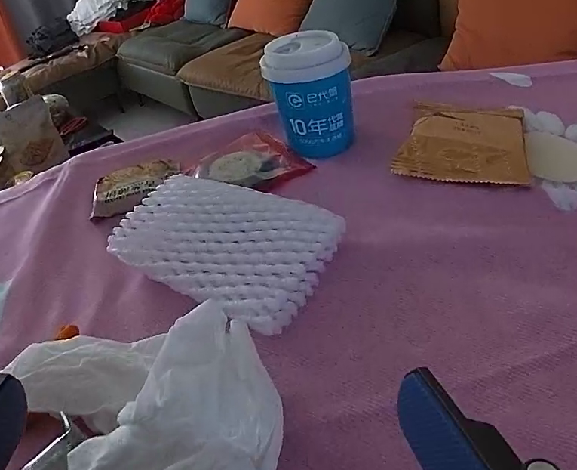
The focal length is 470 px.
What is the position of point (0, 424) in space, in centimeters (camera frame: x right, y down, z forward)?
(-6.1, 4.1, 8.0)

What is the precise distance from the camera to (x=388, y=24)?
4.335 feet

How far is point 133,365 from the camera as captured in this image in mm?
166

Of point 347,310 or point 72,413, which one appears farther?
point 347,310

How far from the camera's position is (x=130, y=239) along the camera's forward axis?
9.47 inches

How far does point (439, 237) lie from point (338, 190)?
7.3 cm

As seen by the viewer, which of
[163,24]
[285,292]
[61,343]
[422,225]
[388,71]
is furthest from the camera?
[163,24]

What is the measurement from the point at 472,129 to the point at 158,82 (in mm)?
1821

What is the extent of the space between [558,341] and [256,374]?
12.9 cm

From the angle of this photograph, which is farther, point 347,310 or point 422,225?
point 422,225

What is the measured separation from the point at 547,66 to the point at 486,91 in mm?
99

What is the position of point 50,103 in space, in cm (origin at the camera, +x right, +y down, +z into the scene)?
(-74.8, -43.2, 130.7)

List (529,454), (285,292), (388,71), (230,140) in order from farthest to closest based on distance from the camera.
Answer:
(388,71) > (230,140) > (285,292) > (529,454)

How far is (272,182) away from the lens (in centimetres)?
29.7

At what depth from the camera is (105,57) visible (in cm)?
209.8

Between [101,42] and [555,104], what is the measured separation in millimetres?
2331

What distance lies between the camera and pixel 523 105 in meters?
0.321

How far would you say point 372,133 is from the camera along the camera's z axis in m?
0.320

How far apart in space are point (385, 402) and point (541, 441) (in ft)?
0.213

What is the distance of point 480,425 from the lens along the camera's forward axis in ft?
0.274

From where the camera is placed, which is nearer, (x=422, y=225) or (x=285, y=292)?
(x=285, y=292)

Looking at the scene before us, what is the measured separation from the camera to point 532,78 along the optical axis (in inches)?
13.85

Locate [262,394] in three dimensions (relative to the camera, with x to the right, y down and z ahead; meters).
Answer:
(-0.008, 0.054, 0.152)
